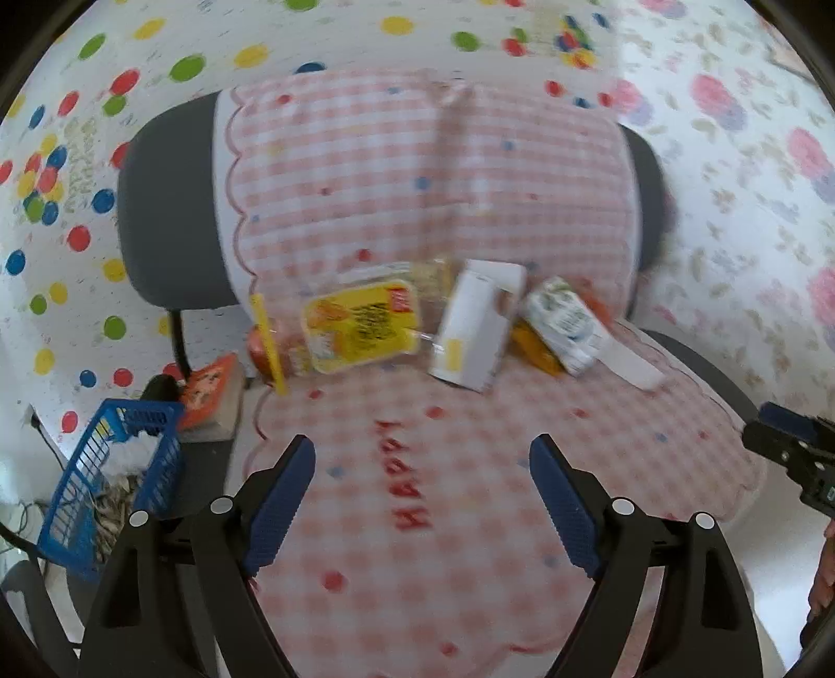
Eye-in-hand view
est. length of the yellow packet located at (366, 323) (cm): 12.6
